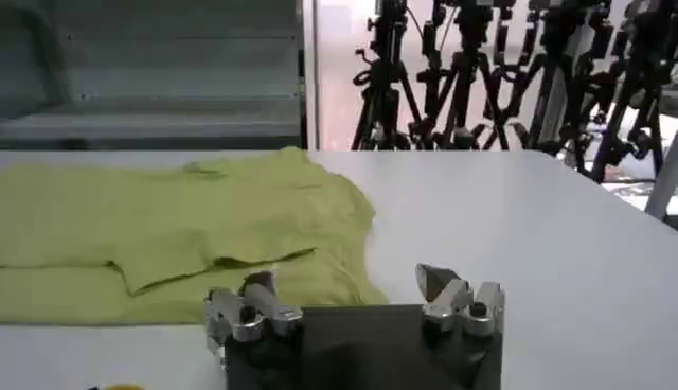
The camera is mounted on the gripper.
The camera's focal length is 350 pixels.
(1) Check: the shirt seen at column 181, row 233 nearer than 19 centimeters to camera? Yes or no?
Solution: no
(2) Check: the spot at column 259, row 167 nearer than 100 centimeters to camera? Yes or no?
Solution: yes
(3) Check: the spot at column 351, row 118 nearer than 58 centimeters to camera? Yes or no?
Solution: no
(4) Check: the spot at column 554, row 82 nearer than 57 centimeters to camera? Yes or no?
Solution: no
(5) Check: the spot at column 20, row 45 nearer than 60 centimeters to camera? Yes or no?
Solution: no
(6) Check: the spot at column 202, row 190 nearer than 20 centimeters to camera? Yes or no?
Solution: no
